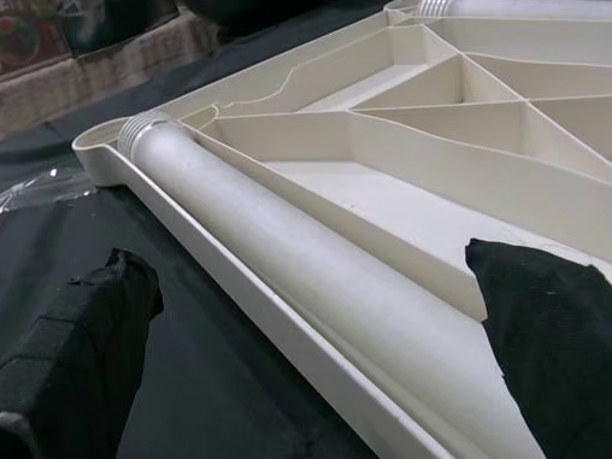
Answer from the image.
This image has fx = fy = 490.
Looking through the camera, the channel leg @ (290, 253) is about 8 in away.
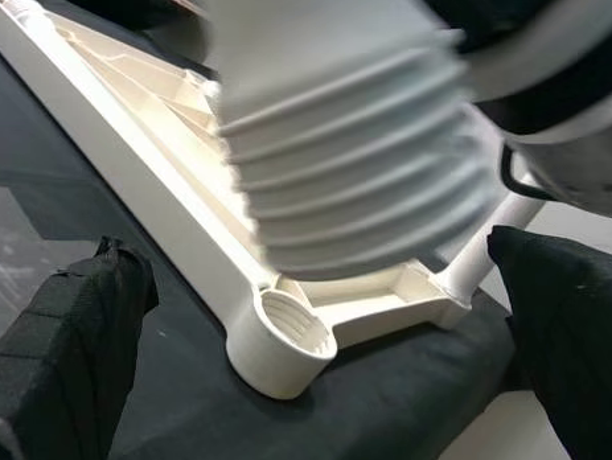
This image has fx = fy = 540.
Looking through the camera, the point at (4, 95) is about 17 in away.
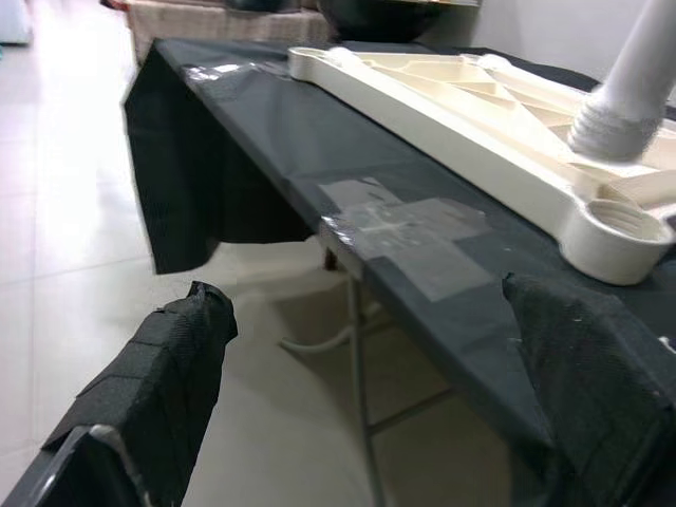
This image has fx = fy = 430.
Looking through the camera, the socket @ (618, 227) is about 12 in away.
